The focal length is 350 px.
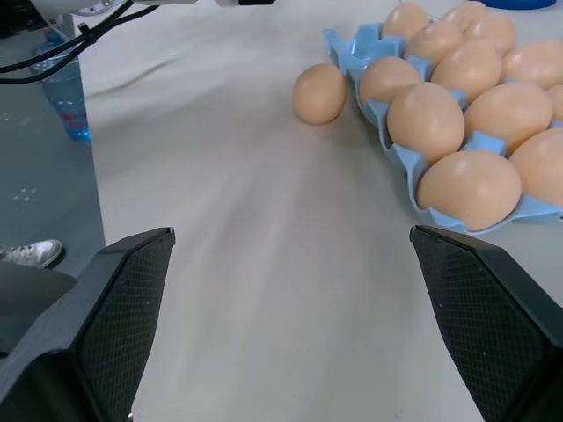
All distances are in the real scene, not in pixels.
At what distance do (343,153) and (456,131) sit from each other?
0.076 metres

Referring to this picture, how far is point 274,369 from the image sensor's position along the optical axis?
0.150m

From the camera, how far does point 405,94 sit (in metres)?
0.207

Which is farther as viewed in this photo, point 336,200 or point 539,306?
point 336,200

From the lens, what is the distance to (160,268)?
0.309ft

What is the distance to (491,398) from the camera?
67 mm

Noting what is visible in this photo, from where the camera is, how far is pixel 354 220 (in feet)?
0.672

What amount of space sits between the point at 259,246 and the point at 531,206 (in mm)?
139

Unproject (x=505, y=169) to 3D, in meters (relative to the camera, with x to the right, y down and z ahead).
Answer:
(0.109, -0.020, 0.165)

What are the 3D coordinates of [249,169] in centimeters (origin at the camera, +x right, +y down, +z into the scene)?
(-1.9, -2.9, 24.4)

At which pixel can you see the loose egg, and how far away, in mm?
(320, 92), 248 mm

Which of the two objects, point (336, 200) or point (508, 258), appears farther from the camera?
point (336, 200)

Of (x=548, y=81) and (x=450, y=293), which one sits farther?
(x=548, y=81)

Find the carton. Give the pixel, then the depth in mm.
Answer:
(407, 167), 193 mm

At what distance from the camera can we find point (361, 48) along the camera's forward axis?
31.8 centimetres

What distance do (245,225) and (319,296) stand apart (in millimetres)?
63

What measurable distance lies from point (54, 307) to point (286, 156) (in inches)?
7.99

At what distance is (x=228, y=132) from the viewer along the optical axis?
0.909 ft

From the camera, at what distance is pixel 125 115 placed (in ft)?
1.007
